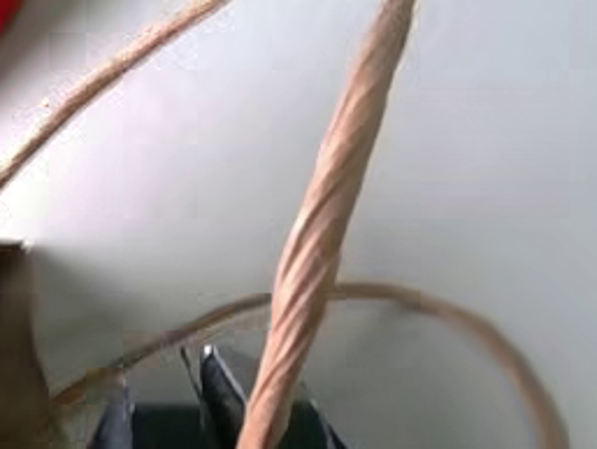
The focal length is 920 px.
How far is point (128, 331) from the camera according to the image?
0.190m

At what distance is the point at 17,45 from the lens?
25.6cm

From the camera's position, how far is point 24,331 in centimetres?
19.1

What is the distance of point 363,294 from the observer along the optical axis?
186 mm

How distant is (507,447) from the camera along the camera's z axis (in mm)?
164

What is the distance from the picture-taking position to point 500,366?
173mm
